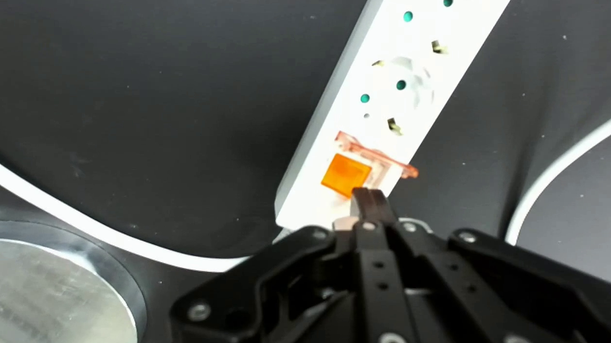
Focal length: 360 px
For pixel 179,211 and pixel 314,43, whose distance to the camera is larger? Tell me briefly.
Of the two, pixel 179,211 and pixel 314,43, the farther is pixel 179,211.
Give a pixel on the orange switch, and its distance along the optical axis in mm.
345,174, 183 millimeters
